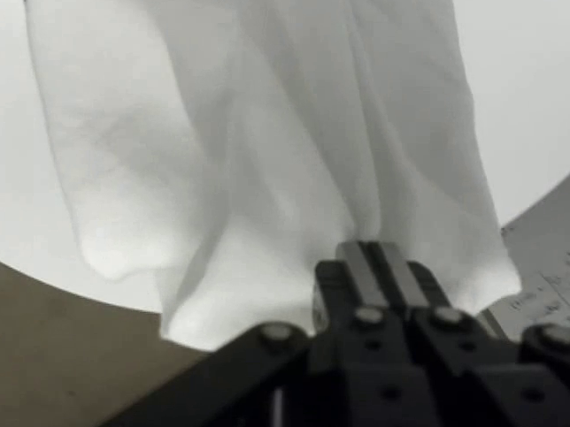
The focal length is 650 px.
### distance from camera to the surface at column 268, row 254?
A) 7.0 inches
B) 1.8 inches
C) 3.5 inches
A

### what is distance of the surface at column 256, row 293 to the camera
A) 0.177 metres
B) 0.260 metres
A

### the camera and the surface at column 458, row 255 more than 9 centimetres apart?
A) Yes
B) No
A

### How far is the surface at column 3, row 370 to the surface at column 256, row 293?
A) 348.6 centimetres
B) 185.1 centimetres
B

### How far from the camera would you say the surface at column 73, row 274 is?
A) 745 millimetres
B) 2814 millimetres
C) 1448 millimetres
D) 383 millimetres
A

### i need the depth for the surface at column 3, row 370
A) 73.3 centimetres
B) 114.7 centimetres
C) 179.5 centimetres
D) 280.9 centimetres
C

